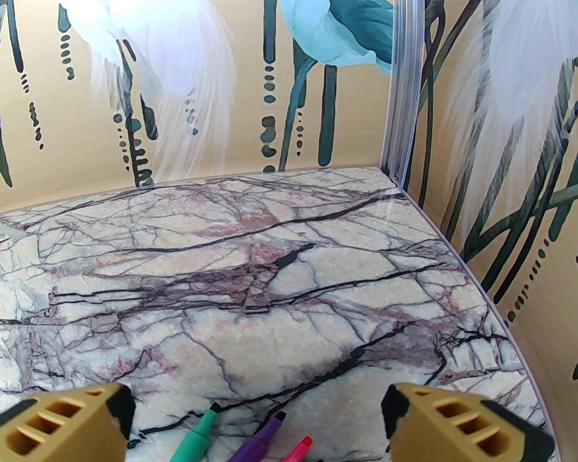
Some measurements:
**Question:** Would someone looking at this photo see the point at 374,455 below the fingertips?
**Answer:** yes

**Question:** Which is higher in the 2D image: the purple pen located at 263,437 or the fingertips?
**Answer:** the fingertips

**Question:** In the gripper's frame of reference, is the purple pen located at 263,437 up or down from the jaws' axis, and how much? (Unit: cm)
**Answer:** 8.9 centimeters down

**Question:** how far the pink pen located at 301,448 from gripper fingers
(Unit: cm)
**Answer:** roughly 9.4 centimeters

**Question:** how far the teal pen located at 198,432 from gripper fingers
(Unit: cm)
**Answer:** roughly 9.9 centimeters

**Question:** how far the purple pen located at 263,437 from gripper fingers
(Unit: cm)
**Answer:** roughly 9.1 centimeters

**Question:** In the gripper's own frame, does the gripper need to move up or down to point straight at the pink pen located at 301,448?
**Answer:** down

